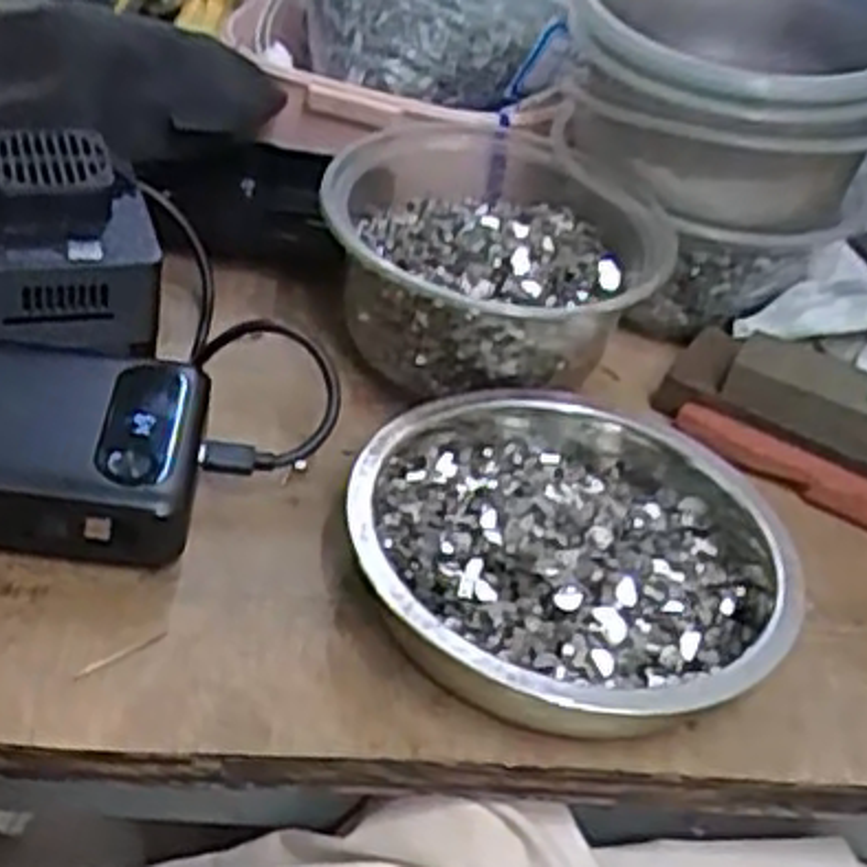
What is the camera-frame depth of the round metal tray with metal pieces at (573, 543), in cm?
36.2
